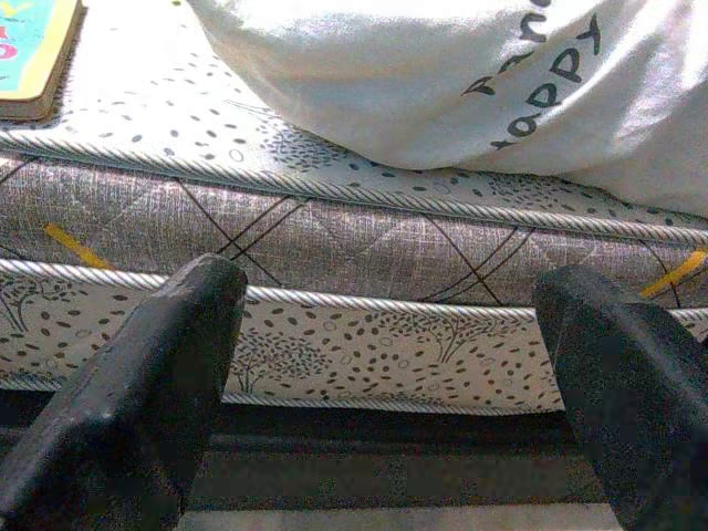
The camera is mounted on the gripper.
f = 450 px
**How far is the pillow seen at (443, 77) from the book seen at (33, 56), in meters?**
~0.248 meters

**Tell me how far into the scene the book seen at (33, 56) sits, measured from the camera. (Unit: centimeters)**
I'd say 27.6 centimeters.

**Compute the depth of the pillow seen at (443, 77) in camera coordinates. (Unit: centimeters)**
22.3 centimeters or so.

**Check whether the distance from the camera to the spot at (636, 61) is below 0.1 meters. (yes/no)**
no

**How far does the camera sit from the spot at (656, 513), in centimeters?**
It's roughly 6.4 centimeters from the lens.

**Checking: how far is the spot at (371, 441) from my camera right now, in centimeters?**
40.8 centimeters, roughly.

